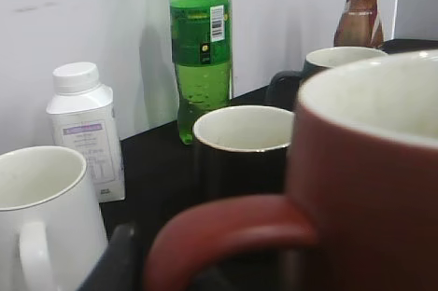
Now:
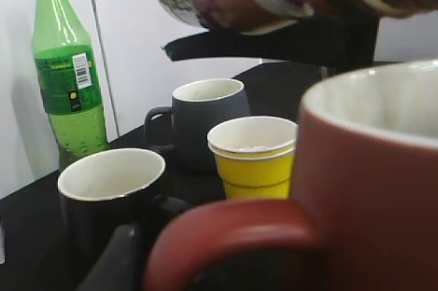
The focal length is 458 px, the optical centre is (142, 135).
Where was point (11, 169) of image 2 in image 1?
[130, 114]
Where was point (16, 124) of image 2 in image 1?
[140, 72]
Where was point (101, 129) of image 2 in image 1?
[225, 85]
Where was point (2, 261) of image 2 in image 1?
[122, 197]
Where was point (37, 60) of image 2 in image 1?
[174, 8]
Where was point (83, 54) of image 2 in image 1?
[221, 6]
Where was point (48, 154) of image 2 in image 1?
[164, 106]
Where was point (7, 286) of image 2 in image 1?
[129, 221]
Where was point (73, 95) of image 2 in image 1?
[205, 48]
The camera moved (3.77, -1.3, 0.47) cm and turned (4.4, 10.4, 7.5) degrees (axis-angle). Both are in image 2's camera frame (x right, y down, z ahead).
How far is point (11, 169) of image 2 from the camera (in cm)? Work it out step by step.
Match in image 1: (130, 114)
Lens distortion: small
Without the rotation = (130, 114) rotated by (-4.4, -10.4, -7.5) degrees = (45, 156)
Disparity in x = 45 - 11 = 34 px
Pixels from centre = 45 - 142 = -97 px
Depth = (focal length * move right - pixels from centre * move ahead) / disparity = (458 * 3.77 - (-97) * 0.47) / 34 = (1726.66 - (-45.59)) / 34 = 1772.25 / 34 = 52.1 cm
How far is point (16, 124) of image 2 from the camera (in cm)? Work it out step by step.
Match in image 1: (140, 72)
Lens distortion: small
Without the rotation = (140, 72) rotated by (-4.4, -10.4, -7.5) degrees = (50, 113)
Disparity in x = 50 - 16 = 34 px
Pixels from centre = 50 - 142 = -92 px
Depth = (focal length * move right - pixels from centre * move ahead) / disparity = (458 * 3.77 - (-92) * 0.47) / 34 = (1726.66 - (-43.24)) / 34 = 1769.9 / 34 = 52.1 cm
